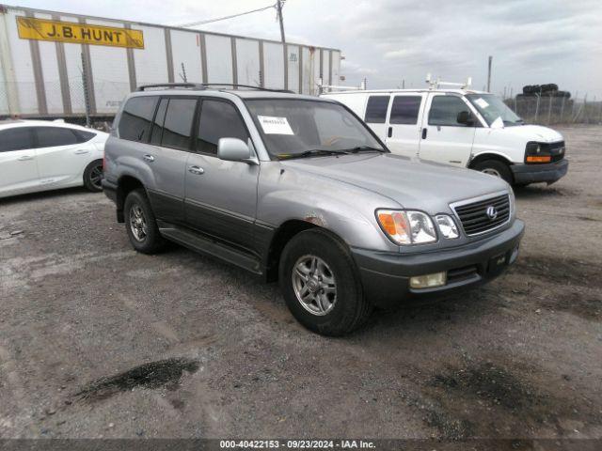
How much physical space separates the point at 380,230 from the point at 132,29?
13.5 m

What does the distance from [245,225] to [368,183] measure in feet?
3.66

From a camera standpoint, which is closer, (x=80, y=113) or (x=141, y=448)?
(x=141, y=448)

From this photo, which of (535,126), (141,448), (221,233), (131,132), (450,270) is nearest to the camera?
(141,448)

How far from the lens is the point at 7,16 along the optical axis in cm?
1153

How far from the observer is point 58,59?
41.2ft

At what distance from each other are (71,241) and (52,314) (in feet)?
7.67

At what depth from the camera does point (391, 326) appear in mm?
3594

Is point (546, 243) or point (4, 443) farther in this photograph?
point (546, 243)

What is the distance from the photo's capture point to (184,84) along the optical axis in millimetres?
4832

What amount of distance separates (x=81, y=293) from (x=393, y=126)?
6411 mm

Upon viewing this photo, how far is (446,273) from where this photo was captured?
301cm

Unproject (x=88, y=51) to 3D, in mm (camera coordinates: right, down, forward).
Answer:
(-6025, -4956, 13102)

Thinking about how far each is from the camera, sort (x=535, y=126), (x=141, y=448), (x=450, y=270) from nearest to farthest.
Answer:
(x=141, y=448)
(x=450, y=270)
(x=535, y=126)

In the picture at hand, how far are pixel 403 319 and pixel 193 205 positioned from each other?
2.15m

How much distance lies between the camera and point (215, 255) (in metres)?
4.16

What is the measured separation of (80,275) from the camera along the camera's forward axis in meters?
4.73

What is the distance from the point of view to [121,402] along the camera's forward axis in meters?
2.69

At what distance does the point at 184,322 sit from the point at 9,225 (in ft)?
15.0

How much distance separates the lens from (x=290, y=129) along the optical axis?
159 inches

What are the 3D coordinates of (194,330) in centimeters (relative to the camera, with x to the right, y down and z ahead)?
(-82, 81, 356)

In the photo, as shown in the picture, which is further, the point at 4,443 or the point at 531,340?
the point at 531,340

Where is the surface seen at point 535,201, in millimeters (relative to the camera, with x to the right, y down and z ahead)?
(4062, -415, 7984)
